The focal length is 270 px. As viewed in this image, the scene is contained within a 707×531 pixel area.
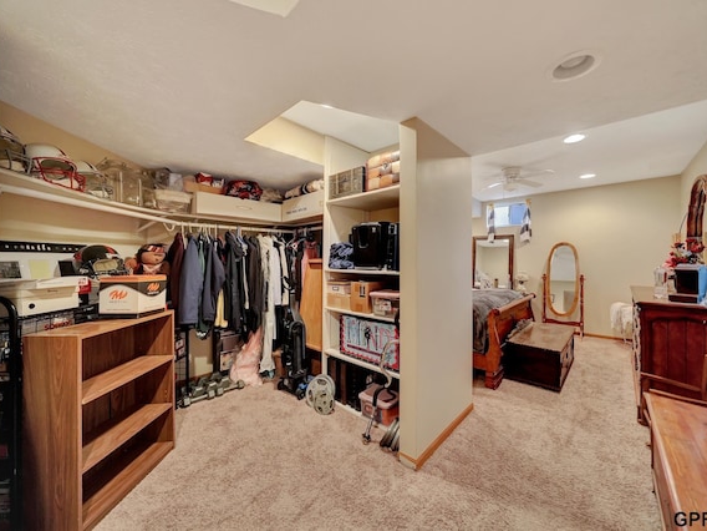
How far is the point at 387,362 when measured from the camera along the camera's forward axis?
2002 mm

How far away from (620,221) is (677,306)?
3.35 m

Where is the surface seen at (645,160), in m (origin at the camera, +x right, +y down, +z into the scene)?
(3.56, -1.28, 3.18)

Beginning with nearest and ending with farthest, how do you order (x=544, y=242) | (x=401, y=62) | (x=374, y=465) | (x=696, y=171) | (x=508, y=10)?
(x=508, y=10) → (x=401, y=62) → (x=374, y=465) → (x=696, y=171) → (x=544, y=242)

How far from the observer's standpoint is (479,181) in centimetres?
419

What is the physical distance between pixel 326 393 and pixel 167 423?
3.73 feet

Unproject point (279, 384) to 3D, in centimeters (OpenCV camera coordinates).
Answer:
(-73, 119, 275)

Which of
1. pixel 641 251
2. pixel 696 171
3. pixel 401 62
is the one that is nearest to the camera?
pixel 401 62

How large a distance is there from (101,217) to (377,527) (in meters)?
2.78

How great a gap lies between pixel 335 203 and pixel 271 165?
0.67 meters

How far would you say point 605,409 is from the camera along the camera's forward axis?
2.30 metres

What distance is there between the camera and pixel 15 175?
4.46ft

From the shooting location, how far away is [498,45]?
3.50 ft

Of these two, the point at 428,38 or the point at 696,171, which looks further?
the point at 696,171

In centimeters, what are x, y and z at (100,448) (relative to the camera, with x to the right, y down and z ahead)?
(-134, 97, 150)

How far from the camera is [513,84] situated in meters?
1.31

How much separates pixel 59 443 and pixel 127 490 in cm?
51

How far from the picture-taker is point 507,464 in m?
1.72

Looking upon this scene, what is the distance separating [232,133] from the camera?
1888mm

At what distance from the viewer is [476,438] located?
1.98 metres

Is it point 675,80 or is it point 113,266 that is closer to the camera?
point 675,80

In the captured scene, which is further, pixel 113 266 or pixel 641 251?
pixel 641 251

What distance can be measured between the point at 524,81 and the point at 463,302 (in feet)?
4.92
